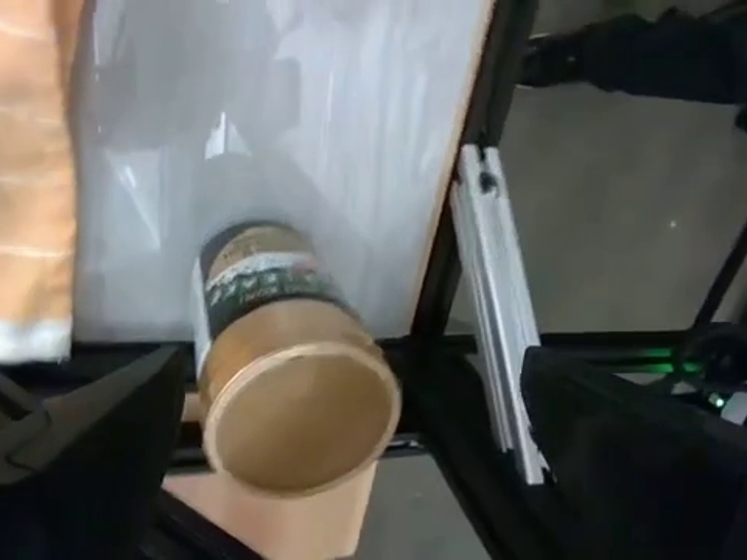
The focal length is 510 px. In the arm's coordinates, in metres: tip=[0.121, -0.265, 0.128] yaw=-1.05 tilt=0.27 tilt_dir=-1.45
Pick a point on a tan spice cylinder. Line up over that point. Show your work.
Tan spice cylinder: pixel (298, 381)
Going straight down, the gripper lands at: (260, 199)
Gap right in the picture ~ -0.009 m (as if seen from straight overhead; perspective puts the point's pixel right of the landing spot)
Gap up in the picture ~ -0.019 m
Picture right, in the arm's axes = (cos(yaw), sin(yaw)) = (cos(-1.05), sin(-1.05)) = (0.498, -0.867)
Picture up, in the arm's axes = (-sin(yaw), cos(yaw)) = (0.867, 0.498)
Move = gap right * picture right + gap up * picture up = -0.009 * (0.498, -0.867) + (-0.019) * (0.867, 0.498) = (-0.021, -0.002) m
Target = tip + move = (0.121, -0.265) + (-0.021, -0.002) = (0.100, -0.267) m
Length of the move = sqrt((-0.021)**2 + (-0.002)**2) = 0.021 m
Lined up before the move (within 0.02 m)? 0.021 >= 0.02, so no
